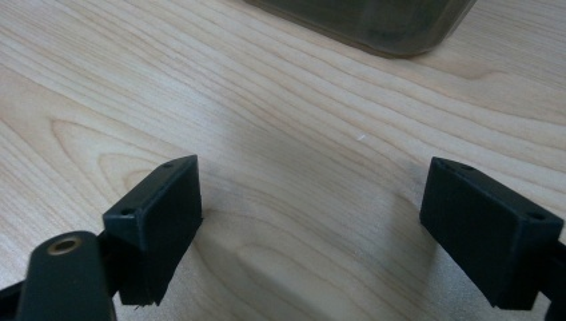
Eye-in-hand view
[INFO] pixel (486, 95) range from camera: 13 cm
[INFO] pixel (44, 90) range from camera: 13 cm
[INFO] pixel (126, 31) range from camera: 15 cm
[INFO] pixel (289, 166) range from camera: 11 cm
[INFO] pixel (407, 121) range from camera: 12 cm
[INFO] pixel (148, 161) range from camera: 11 cm
